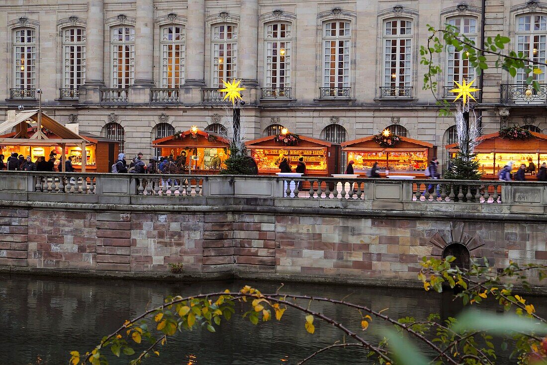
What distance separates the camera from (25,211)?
24891 millimetres

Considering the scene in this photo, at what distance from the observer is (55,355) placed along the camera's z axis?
16547 mm

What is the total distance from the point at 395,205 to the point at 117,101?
2154 centimetres

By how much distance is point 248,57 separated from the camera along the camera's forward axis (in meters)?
39.1

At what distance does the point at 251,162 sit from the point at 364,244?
19.8 ft

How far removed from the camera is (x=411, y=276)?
2327 cm

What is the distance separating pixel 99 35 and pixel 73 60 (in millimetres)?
2258

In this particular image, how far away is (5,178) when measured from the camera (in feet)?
82.1

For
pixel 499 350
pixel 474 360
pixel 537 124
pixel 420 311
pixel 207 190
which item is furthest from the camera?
pixel 537 124

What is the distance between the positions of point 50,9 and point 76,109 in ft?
18.1

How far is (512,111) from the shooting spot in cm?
3628

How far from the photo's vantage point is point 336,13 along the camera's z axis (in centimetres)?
3841

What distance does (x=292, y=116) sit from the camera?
129 ft

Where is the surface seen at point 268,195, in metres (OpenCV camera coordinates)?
(-0.14, 0.39, 24.12)

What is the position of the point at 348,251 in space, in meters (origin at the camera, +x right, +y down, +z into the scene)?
(2.25, 2.07, 23.67)

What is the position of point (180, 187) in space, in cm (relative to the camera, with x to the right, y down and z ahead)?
(-282, 17, 2406)

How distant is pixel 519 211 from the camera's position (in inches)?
883

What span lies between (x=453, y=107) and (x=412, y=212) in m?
13.5

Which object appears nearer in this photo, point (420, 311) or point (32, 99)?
point (420, 311)

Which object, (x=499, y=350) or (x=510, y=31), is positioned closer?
(x=499, y=350)

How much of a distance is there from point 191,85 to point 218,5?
4.22 meters

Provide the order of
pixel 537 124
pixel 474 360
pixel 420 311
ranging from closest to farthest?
pixel 474 360, pixel 420 311, pixel 537 124

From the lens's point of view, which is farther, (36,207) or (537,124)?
(537,124)
